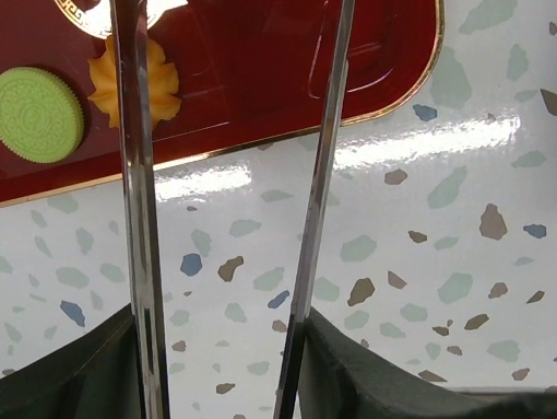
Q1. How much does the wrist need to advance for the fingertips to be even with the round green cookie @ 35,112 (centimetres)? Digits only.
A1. 9.2

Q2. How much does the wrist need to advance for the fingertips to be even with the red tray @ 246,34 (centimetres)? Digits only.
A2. 10.2

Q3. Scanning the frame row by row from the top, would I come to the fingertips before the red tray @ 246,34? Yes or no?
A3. No.

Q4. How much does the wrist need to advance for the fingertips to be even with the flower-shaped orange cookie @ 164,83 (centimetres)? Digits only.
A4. 9.0

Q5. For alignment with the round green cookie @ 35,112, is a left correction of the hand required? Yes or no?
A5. Yes.

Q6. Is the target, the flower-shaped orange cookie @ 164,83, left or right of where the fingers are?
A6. left

